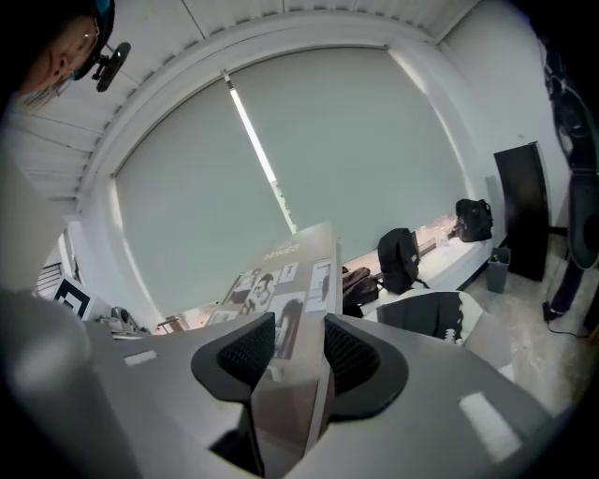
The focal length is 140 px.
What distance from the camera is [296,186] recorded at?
87.4 centimetres

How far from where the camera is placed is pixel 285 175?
0.86 m

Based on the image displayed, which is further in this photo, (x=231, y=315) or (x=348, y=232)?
(x=348, y=232)

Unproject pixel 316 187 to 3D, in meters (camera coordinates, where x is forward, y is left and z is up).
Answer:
(0.872, -0.109, 0.354)

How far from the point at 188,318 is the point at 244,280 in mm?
1863

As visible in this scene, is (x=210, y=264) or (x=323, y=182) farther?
(x=210, y=264)

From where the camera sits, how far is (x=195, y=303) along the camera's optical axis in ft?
3.40

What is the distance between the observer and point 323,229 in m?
0.18

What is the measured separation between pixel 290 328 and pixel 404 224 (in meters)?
1.13

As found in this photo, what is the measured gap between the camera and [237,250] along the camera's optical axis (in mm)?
950

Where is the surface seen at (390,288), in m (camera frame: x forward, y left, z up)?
(0.807, -0.591, -0.298)

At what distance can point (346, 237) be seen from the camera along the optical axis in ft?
3.01

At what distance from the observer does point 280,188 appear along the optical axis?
0.88 m

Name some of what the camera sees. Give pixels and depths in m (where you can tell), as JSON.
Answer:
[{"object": "seat", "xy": [426, 314]}, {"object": "book", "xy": [288, 276], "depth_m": 0.140}]

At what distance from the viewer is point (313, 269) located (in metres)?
0.13

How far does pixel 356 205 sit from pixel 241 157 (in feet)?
2.75

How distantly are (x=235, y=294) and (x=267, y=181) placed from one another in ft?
2.83
